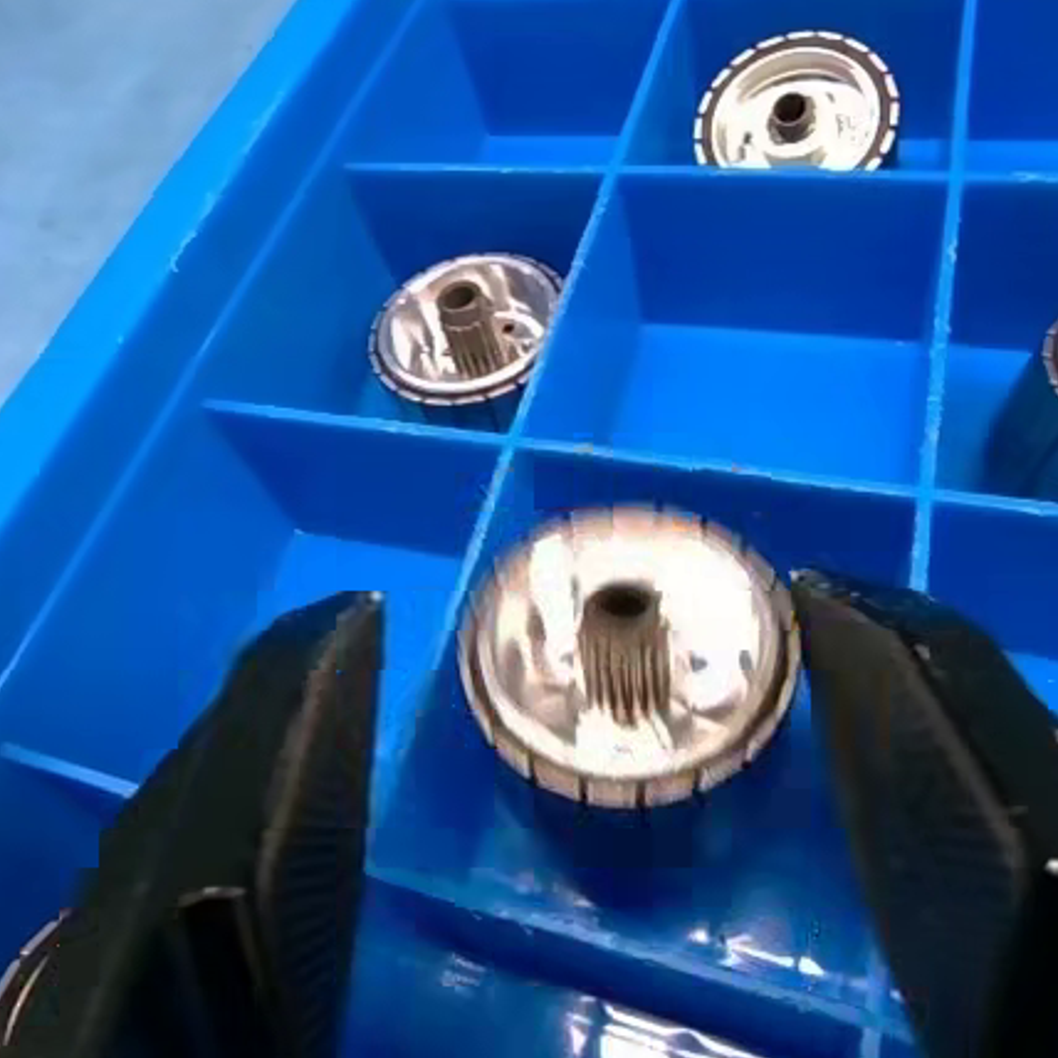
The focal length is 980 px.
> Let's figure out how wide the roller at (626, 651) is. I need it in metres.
About 0.040 metres.
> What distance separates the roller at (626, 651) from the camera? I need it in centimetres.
Depth: 11.1 centimetres.
